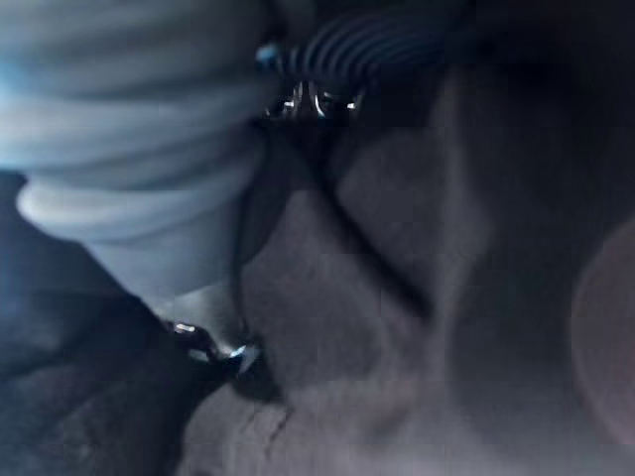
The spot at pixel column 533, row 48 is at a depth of 10 cm.
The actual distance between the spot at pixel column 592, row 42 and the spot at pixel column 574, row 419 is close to 11 cm.
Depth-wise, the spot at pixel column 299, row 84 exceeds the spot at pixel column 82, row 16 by 3 cm.
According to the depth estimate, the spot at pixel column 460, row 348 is 8 cm from the camera.
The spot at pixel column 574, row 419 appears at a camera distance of 7 cm.
